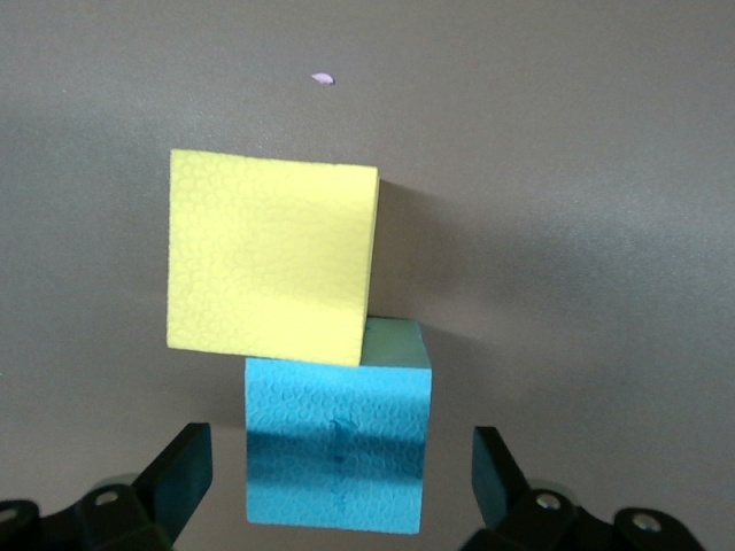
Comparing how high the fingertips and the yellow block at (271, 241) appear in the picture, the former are lower.
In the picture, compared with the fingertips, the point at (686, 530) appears lower.
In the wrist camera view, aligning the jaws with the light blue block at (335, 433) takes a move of 0.1 centimeters left and 1.4 centimeters up.
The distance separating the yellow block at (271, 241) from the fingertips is 8.3 centimeters.
